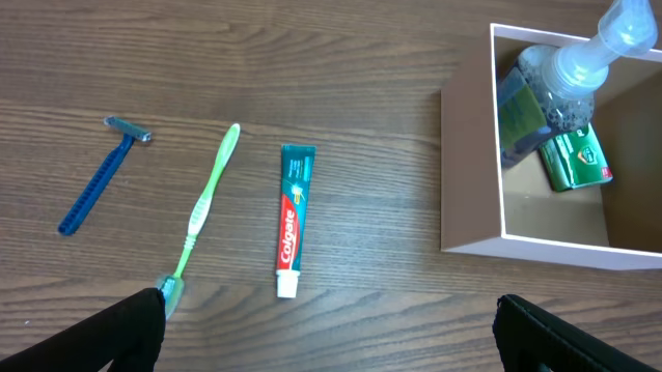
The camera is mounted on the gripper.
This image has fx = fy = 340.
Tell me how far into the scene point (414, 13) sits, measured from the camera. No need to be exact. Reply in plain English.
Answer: The camera is separated from point (414, 13) by 41 centimeters.
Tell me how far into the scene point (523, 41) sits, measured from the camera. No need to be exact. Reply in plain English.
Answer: The camera is separated from point (523, 41) by 30 centimeters.
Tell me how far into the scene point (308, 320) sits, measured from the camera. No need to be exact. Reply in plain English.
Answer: The camera is separated from point (308, 320) by 30 centimeters.
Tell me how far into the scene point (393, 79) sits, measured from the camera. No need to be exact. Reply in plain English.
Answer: The camera is separated from point (393, 79) by 38 centimeters.
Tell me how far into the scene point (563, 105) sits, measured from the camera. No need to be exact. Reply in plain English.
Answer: The camera is separated from point (563, 105) by 26 centimeters.
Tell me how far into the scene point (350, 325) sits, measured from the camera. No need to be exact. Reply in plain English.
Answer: The camera is separated from point (350, 325) by 30 centimeters.
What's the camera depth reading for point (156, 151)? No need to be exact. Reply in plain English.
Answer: The picture puts point (156, 151) at a depth of 33 centimeters.
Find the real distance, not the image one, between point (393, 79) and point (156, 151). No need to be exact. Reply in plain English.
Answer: Point (393, 79) and point (156, 151) are 26 centimeters apart.
